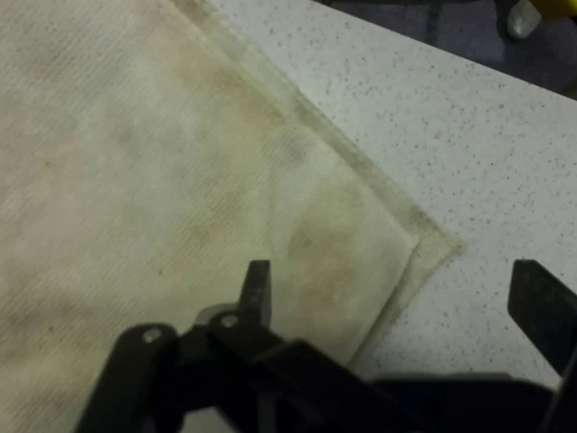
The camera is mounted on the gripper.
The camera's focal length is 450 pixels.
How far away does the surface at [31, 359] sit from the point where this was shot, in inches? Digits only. 6.9
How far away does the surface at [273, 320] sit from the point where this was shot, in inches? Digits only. 7.9
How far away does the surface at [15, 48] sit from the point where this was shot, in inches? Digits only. 6.7
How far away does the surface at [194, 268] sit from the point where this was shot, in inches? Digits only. 7.5
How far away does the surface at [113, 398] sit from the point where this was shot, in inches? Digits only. 3.5
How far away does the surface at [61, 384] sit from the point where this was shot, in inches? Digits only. 7.0
